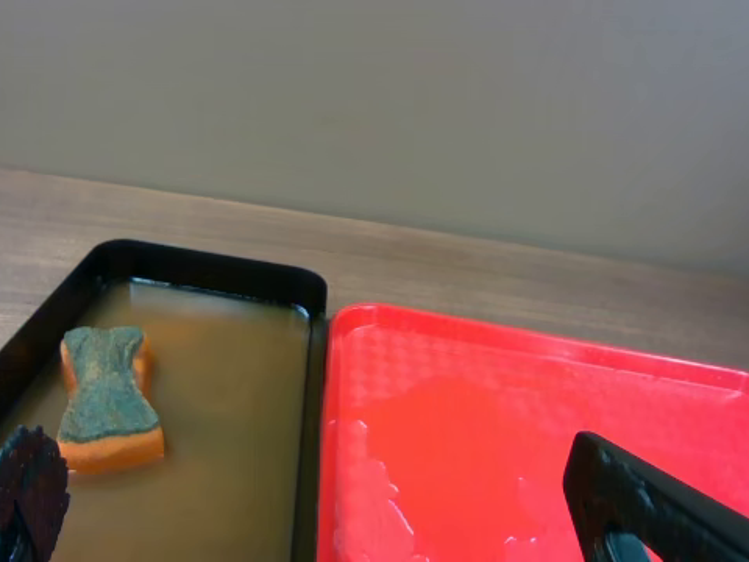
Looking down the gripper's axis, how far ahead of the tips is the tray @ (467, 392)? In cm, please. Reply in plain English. The along-axis distance from the fingertips to the tray @ (467, 392) works out to 23.2 centimetres.
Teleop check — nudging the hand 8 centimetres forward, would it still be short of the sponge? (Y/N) Y.
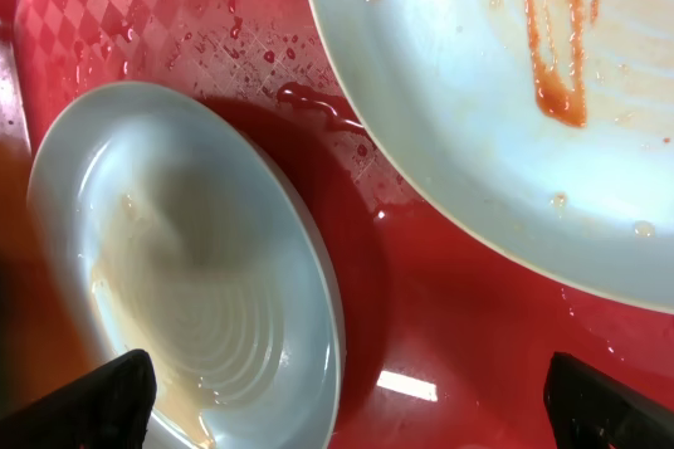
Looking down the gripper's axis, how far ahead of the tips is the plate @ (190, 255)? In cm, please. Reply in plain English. The along-axis distance from the fingertips to the plate @ (190, 255) works out to 8.7 centimetres.
